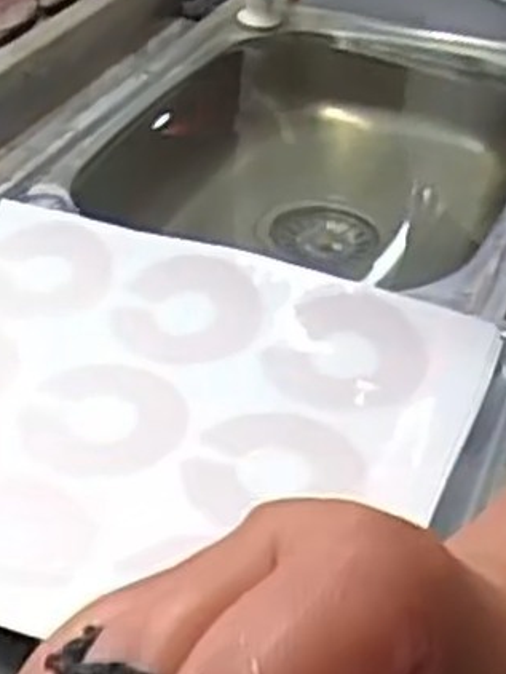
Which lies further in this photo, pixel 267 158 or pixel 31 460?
pixel 267 158

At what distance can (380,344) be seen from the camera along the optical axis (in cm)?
63.0

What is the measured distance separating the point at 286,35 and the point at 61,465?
23.39 inches

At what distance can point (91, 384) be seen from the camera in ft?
2.002

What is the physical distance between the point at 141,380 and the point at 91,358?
3.3 cm

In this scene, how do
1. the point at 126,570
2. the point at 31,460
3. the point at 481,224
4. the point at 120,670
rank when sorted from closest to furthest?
the point at 120,670 < the point at 126,570 < the point at 31,460 < the point at 481,224

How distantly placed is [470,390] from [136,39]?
59.1cm

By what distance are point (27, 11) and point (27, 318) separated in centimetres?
41.5

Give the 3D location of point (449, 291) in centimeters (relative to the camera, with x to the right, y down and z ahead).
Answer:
(11.3, -2.7, 68.4)

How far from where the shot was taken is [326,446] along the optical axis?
58.3 cm

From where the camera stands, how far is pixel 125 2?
3.434 feet

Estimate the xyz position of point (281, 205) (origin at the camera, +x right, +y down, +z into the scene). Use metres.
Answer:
(0.022, -0.099, 0.877)

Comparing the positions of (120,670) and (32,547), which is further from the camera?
(32,547)

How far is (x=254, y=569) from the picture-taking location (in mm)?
198

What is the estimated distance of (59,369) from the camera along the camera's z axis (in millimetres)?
619

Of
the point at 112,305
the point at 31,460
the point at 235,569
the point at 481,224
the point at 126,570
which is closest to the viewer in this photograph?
the point at 235,569

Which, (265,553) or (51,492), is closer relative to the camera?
(265,553)

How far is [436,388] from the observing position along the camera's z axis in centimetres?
61.0

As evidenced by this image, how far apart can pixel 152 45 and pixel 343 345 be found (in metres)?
0.542

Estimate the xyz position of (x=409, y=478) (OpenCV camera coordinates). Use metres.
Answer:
(0.074, 0.066, 0.566)

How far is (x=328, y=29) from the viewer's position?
1.064 m

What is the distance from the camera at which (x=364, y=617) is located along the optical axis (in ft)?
0.606

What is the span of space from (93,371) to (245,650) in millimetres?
447
